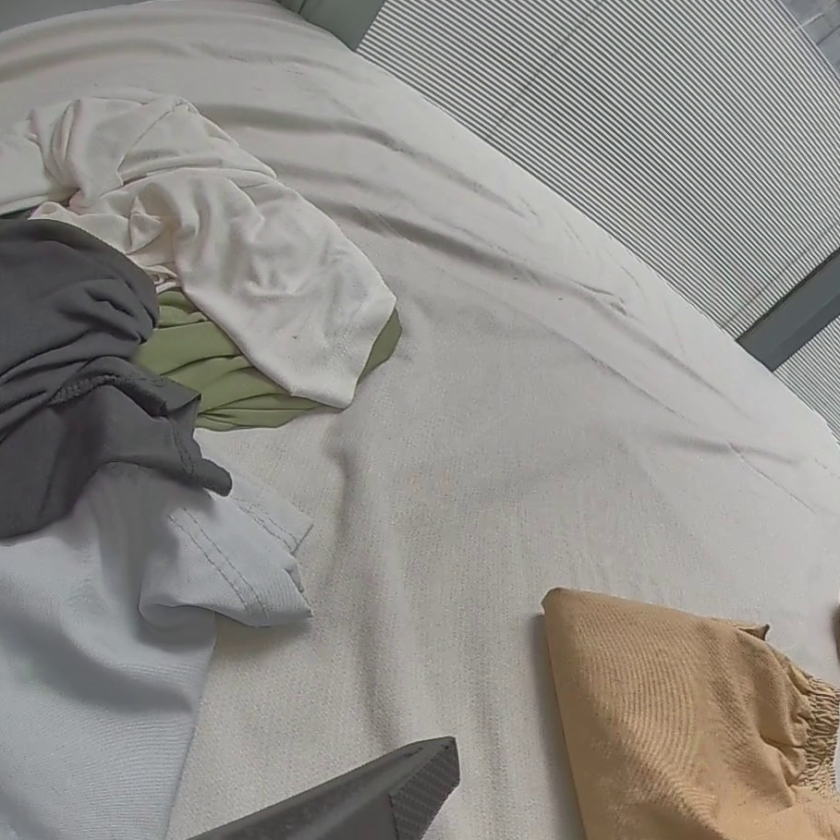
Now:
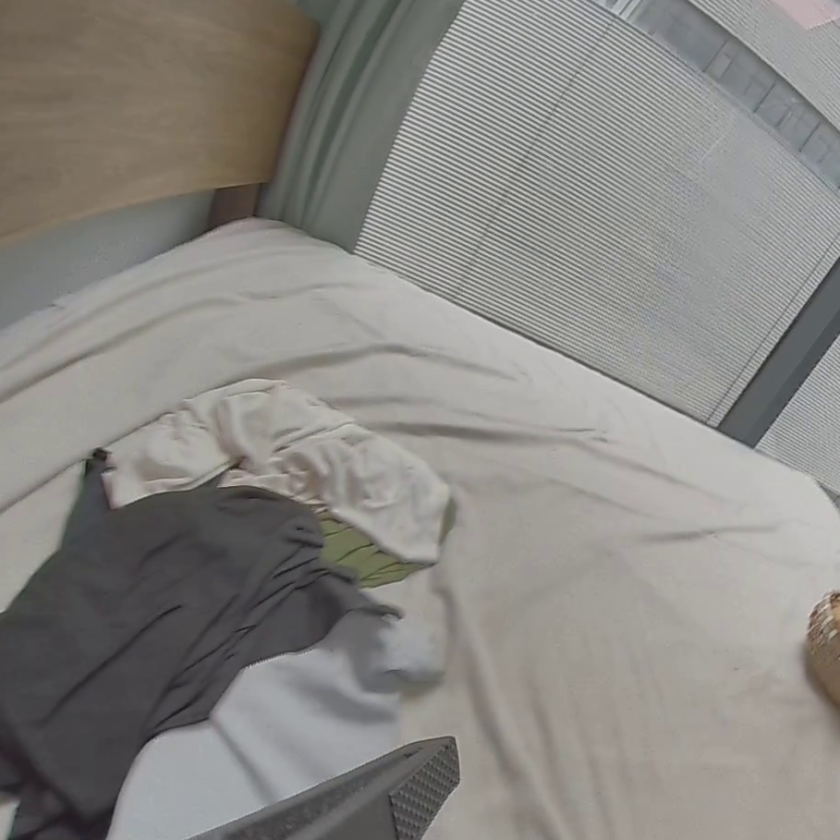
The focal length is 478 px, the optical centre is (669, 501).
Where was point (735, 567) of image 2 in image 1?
[762, 501]
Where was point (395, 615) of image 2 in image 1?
[219, 488]
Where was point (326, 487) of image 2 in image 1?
[187, 249]
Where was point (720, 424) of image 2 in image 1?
[740, 339]
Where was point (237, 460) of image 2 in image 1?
[66, 192]
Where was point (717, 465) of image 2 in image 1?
[740, 376]
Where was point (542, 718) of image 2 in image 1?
[489, 713]
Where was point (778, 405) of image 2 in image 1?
[811, 330]
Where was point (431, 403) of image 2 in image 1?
[402, 200]
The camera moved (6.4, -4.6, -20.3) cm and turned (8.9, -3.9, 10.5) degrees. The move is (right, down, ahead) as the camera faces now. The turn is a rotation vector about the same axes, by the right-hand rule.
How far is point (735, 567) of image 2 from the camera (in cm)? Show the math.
Same point in image 1: (762, 501)
Lens distortion: small
With the camera's turn undone = (762, 501) rotated by (-8.9, 3.9, -10.5) degrees = (802, 556)
Shift in x = 802 − 735 = 67 px
Pixels from centre = 802 − 669 = 133 px
Depth = (focal length × move right − pixels from centre × move ahead) ÷ shift = (478 × 6.4 − 133 × (-20.3)) ÷ 67 = (3059.2 − (-2699.9)) ÷ 67 = 5759.1 ÷ 67 = 86.0 cm
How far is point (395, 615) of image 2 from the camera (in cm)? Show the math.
Same point in image 1: (219, 488)
Lens distortion: too large to triangulate
Estimated depth ≈ 35.8 cm
